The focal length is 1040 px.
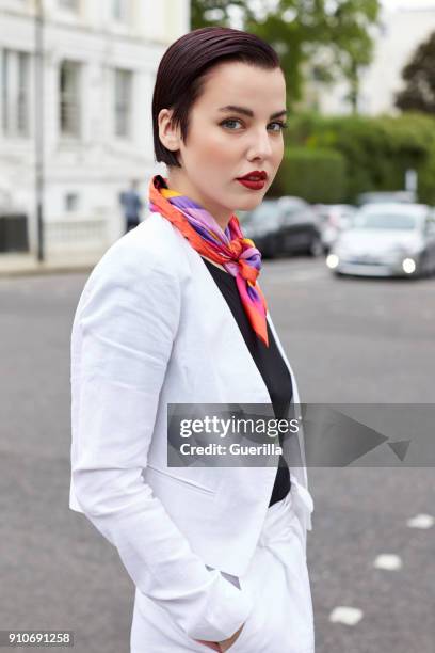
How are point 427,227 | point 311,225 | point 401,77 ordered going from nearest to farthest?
point 427,227, point 311,225, point 401,77

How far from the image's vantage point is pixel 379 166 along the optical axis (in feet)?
162

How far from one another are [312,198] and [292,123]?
3885 millimetres

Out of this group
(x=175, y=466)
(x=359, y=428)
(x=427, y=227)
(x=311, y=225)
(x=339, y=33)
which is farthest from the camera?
(x=339, y=33)

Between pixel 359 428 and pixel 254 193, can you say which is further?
pixel 359 428

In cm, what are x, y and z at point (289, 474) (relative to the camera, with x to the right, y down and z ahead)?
(14, 29, 204)

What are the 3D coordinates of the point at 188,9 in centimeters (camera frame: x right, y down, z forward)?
(-102, -1104, 3616)

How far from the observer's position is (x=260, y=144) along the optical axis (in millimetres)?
1854

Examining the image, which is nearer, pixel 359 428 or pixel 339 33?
pixel 359 428

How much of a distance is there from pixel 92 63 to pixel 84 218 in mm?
7292

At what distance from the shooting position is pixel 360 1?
43.1 m

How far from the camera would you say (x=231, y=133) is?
1836 mm

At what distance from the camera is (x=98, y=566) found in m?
4.62

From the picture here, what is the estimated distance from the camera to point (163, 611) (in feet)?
6.33

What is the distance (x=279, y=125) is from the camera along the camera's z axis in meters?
1.92

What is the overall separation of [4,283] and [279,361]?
17329mm

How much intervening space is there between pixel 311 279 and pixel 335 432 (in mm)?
18769

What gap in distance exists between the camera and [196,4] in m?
40.1

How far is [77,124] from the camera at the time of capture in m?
32.0

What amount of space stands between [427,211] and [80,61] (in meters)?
13.9

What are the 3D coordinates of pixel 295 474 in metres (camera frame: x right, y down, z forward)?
(0.15, 0.29, 2.05)

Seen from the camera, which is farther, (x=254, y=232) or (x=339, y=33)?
(x=339, y=33)

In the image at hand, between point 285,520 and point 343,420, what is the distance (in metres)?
0.46
